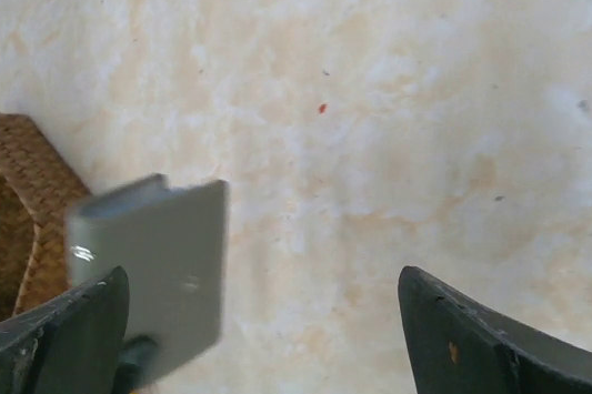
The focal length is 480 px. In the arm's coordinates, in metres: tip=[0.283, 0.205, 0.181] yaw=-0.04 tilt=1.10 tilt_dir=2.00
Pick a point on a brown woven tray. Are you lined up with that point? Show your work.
Brown woven tray: at (26, 286)
Where the gripper would land if lowered vertically: (457, 258)
Error right in the picture: about -0.383 m
Error up in the picture: about -0.038 m
Picture right, in the arm's axes = (cos(yaw), sin(yaw)) = (cos(-0.04), sin(-0.04)) = (0.999, -0.040)
Picture up, in the arm's axes = (-sin(yaw), cos(yaw)) = (0.040, 0.999)
Move = error right * picture right + error up * picture up = -0.383 * (0.999, -0.040) + (-0.038) * (0.040, 0.999) = (-0.384, -0.023) m
New position = tip + move = (0.283, 0.205) + (-0.384, -0.023) = (-0.101, 0.182) m
Distance to move = sqrt((-0.384)^2 + (-0.023)^2) = 0.385 m
Lined up (within 0.02 m)? 0.385 >= 0.02, so no
